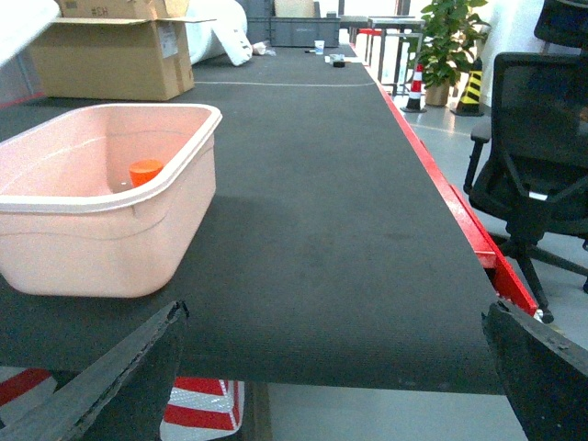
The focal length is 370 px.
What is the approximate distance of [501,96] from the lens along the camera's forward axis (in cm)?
126.0

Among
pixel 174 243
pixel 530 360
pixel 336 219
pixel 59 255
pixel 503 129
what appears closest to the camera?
pixel 530 360

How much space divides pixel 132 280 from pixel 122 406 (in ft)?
1.16

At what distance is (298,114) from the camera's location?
1.14 meters

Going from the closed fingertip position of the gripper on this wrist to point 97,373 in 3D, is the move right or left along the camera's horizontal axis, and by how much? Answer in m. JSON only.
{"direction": "left", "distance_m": 0.048}

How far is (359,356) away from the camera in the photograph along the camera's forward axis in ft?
1.26

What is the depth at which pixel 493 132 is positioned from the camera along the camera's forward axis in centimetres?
138.4

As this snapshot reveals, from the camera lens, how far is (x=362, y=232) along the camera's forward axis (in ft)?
1.82

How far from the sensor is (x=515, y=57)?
1.18 metres

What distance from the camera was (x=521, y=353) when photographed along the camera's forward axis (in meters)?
0.09

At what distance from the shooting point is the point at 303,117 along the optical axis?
1.11 metres

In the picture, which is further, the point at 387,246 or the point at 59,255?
the point at 387,246

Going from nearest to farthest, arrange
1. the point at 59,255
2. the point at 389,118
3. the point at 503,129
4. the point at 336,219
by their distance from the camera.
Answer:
the point at 59,255 → the point at 336,219 → the point at 389,118 → the point at 503,129

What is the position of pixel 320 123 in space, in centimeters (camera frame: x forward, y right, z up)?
(105.4, 6.4, 30.2)

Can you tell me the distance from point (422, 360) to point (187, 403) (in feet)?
2.44

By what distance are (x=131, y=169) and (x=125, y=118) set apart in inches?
4.63

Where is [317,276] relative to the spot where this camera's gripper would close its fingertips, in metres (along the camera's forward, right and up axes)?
(0.366, 0.016, -0.037)

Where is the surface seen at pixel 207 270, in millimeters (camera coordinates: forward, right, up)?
(474, -116, -54)

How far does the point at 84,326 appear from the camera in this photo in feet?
1.33

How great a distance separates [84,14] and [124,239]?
1.21 m

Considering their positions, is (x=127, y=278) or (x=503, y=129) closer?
(x=127, y=278)

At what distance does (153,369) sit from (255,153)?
0.80 metres

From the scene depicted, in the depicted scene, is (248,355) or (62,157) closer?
(248,355)

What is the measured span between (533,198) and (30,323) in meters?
1.49

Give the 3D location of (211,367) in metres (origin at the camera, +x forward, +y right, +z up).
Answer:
(0.395, -0.092, -0.149)

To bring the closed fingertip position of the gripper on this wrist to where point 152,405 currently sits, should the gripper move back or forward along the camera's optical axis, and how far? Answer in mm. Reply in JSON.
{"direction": "back", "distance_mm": 19}

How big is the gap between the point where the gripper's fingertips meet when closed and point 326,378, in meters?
0.32
